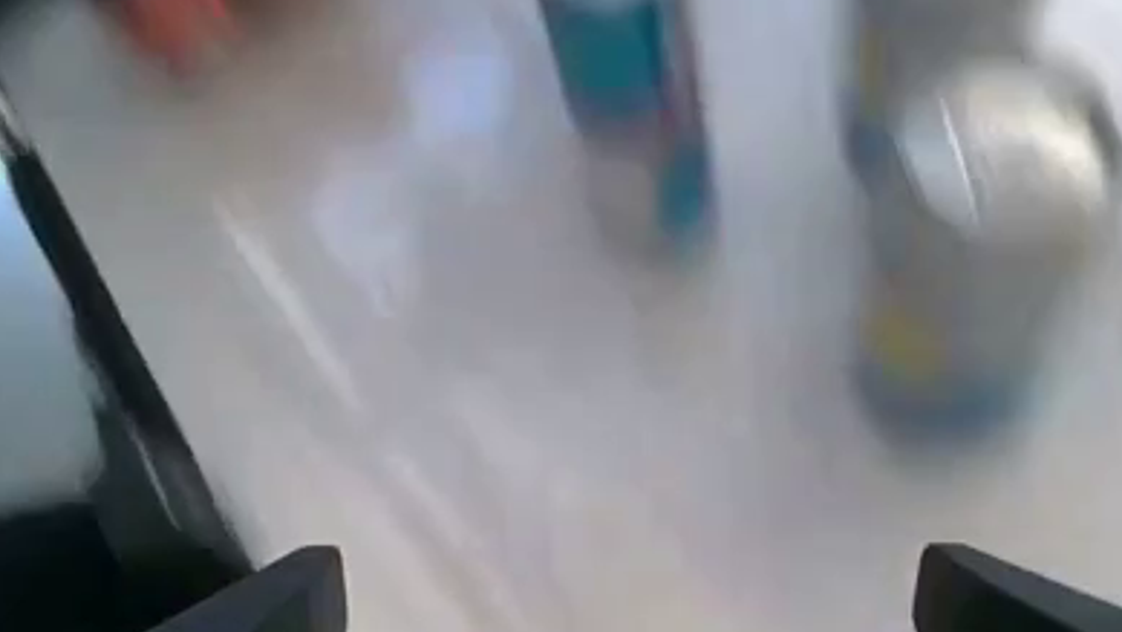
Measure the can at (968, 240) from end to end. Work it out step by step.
Physical size ≈ 12.1 cm
Endpoints: (883, 412), (1057, 63)
Size in the image = √((1057 - 883)² + (412 - 63)²) = 390 px
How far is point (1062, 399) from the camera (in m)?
0.33
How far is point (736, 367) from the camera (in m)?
0.37
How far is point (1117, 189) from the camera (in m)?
0.24
